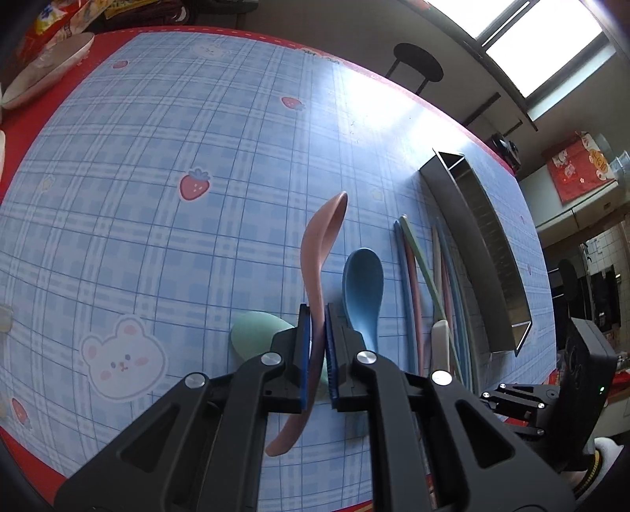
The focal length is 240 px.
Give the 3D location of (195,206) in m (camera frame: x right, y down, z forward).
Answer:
(-0.090, -0.035, 0.165)

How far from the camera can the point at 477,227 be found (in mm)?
238

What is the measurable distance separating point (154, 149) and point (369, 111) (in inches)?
11.20

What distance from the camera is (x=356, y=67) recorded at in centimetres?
36.7

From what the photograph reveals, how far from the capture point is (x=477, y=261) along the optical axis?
248 millimetres

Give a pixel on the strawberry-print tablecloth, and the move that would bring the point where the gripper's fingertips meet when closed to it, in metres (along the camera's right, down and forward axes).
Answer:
[158,177], offset (-0.125, -0.094, 0.028)

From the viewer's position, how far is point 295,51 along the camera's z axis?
1.016 feet

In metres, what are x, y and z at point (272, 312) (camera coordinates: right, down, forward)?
(-0.030, 0.041, 0.162)

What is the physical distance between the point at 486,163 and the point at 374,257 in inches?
20.21

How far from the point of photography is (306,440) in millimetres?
135

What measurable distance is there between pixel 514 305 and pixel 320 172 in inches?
13.03

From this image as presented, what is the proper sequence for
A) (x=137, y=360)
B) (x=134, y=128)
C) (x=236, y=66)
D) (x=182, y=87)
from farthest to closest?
(x=236, y=66)
(x=182, y=87)
(x=134, y=128)
(x=137, y=360)

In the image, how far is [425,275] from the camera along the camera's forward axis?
0.220m

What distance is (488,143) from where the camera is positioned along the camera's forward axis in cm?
107.5

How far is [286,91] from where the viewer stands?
0.253m

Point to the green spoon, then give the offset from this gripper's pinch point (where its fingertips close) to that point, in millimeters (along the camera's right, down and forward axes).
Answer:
(252, 335), offset (-40, 18, 17)

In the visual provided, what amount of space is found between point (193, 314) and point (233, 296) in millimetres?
31

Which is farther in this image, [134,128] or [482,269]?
[482,269]

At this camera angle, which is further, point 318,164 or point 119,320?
point 318,164
